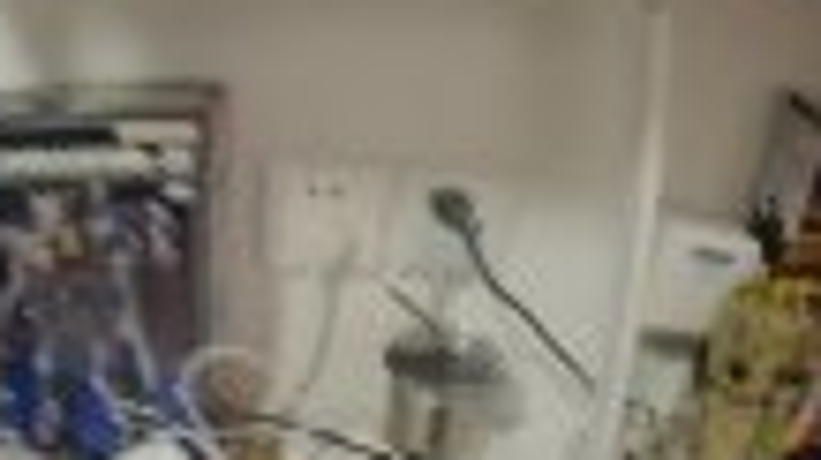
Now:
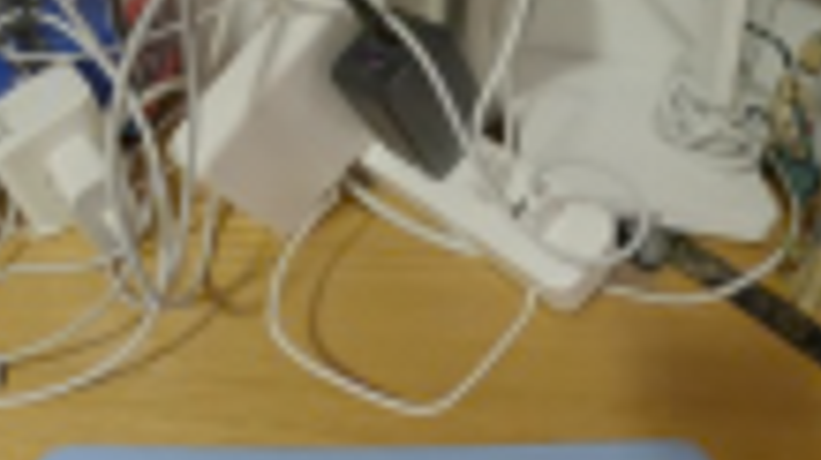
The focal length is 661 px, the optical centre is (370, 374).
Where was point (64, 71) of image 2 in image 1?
[167, 445]
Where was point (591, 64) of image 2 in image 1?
[516, 428]
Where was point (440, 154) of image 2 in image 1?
out of view
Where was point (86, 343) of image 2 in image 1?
out of view
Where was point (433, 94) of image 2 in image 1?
out of view
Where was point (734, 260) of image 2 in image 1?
out of view
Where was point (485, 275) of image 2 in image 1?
out of view
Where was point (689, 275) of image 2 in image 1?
out of view
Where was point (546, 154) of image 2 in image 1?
out of view
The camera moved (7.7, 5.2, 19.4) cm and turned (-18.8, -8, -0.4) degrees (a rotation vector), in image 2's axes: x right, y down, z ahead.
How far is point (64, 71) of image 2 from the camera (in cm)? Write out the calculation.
Match in image 1: (167, 445)
Lens distortion: too large to triangulate
Estimated depth: about 28.8 cm
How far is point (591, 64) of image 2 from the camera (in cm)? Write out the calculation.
Match in image 1: (516, 428)
Lens distortion: too large to triangulate
Estimated depth: about 36.1 cm
